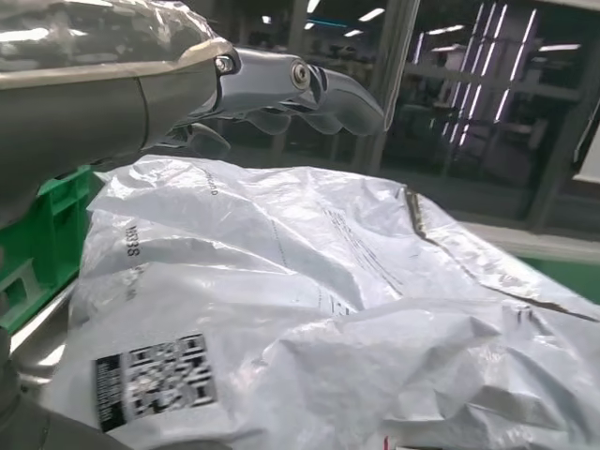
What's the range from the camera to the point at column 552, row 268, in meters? Somewhere near 0.940 meters.
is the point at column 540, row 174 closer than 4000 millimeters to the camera Yep
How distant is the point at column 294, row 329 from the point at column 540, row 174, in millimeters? approx 2928 millimeters
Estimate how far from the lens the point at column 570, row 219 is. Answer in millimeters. 2690 millimeters, roughly.
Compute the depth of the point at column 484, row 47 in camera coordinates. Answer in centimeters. The depth is 240.7 centimeters.
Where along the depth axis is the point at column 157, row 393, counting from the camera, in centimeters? Approximately 10.7 centimeters.
